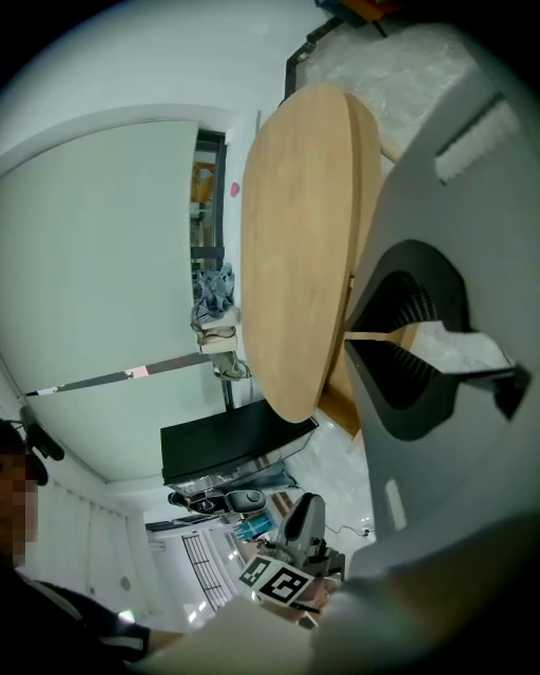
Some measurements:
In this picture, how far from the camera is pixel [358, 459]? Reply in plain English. The z-distance from the camera to pixel [358, 459] is 27.6 inches.
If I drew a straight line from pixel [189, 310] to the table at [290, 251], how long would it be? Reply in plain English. Taking depth into account, pixel [189, 310] and the table at [290, 251] are 38.2 inches apart.
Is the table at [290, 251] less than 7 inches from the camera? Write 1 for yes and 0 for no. 0
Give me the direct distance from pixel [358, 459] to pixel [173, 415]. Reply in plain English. The direct distance between pixel [358, 459] and pixel [173, 415] works out to 60.2 inches.
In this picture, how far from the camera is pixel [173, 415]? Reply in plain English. The estimated depth of pixel [173, 415] from the camera is 50.4 inches.
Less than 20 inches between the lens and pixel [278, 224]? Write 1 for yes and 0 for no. 1
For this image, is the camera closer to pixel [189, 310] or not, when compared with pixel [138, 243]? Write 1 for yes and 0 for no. 0
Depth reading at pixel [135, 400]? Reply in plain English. From where the picture was taken, pixel [135, 400] is about 41.0 inches away.
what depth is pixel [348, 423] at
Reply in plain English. From the viewpoint of this photo, pixel [348, 423] is 13.1 inches away.
